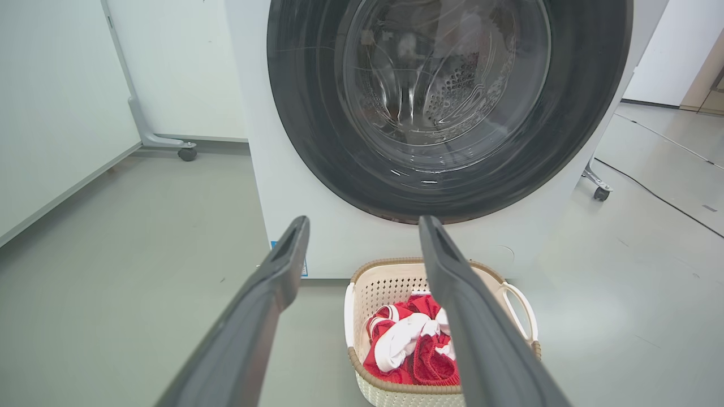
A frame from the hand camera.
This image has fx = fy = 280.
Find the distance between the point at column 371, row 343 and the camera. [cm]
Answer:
About 48.3cm
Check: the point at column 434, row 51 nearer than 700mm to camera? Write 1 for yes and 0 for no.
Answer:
1
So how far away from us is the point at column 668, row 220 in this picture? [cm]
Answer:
About 110.8cm
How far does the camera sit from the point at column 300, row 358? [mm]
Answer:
About 528mm
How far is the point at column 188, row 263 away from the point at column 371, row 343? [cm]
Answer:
About 52.4cm
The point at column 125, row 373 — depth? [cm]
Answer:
About 47.4cm
